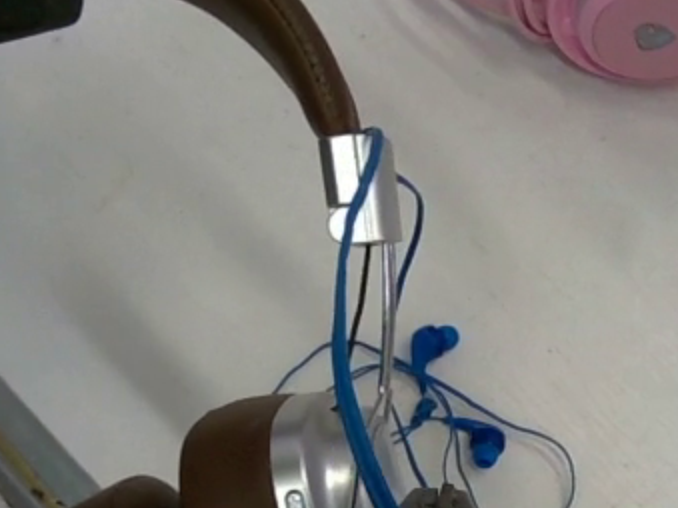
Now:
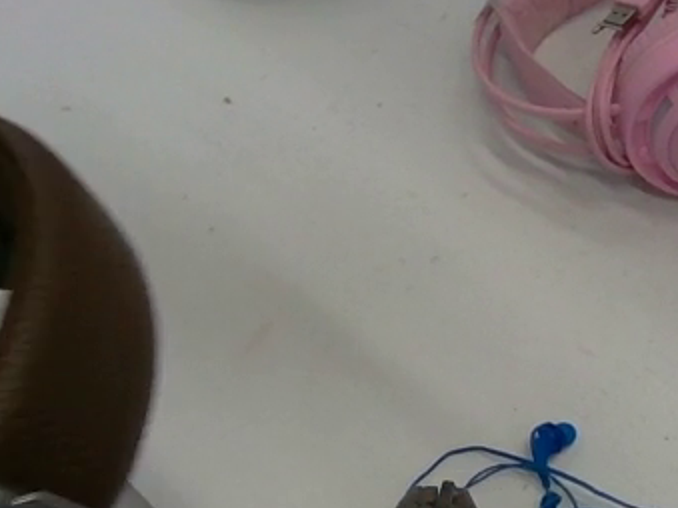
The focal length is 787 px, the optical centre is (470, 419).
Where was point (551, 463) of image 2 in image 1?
[429, 369]
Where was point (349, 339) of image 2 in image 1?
[220, 200]
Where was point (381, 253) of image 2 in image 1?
[260, 97]
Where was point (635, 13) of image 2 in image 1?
out of view
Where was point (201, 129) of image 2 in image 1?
out of view
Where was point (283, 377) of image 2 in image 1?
[144, 238]
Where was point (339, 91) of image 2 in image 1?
out of view
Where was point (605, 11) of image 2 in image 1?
out of view
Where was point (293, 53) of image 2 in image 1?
out of view
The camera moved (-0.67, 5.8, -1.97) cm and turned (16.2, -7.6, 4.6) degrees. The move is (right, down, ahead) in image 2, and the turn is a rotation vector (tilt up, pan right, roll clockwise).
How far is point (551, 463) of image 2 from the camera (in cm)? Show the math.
In image 1: (429, 369)
Lens distortion: small
Without the rotation = (429, 369) rotated by (-16.2, 7.6, -4.6) degrees = (540, 594)
Parallax in y = 594 - 463 = 131 px
Pixels from centre = 594 - 419 = 175 px
Depth = (focal length * move down - pixels from centre * move ahead) / parallax = (787 * 5.8 - 175 * (-1.97)) / 131 = (4564.6 - (-344.75)) / 131 = 4909.35 / 131 = 37.5 cm
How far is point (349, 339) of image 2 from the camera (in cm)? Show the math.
In image 1: (220, 200)
Lens distortion: small
Without the rotation = (220, 200) rotated by (-16.2, 7.6, -4.6) degrees = (331, 446)
Parallax in y = 446 - 339 = 107 px
Pixels from centre = 446 - 419 = 27 px
Depth = (focal length * move down - pixels from centre * move ahead) / parallax = (787 * 5.8 - 27 * (-1.97)) / 107 = (4564.6 - (-53.19)) / 107 = 4617.79 / 107 = 43.2 cm
